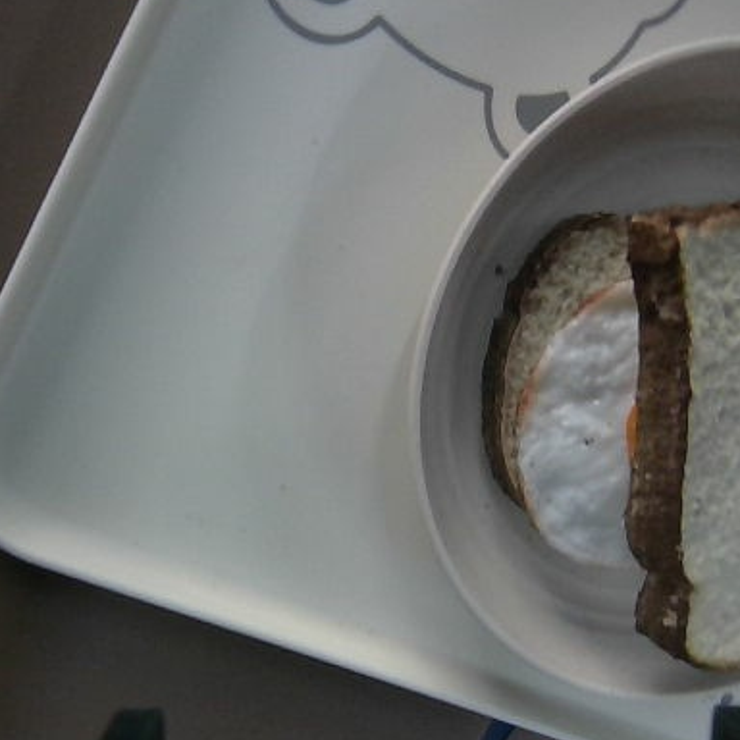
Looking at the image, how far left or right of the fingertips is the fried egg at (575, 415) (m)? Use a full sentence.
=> The lateral move that lines the hand up with the fried egg at (575, 415) is 0.05 metres to the right.
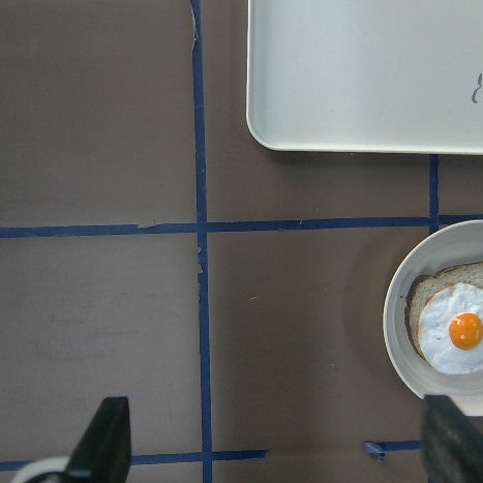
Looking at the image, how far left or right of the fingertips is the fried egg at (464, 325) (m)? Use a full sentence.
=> The lateral move that lines the hand up with the fried egg at (464, 325) is 0.21 metres to the right.
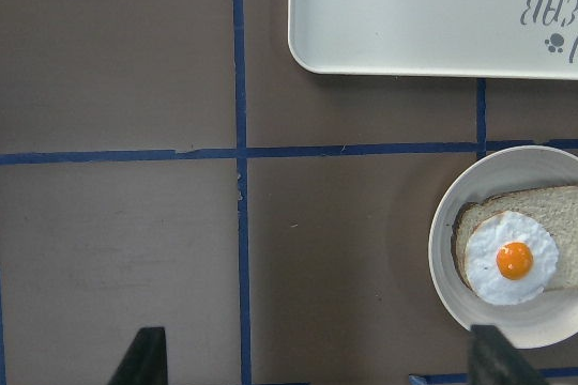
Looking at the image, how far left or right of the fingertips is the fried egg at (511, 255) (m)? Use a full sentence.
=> The lateral move that lines the hand up with the fried egg at (511, 255) is 0.21 metres to the right.
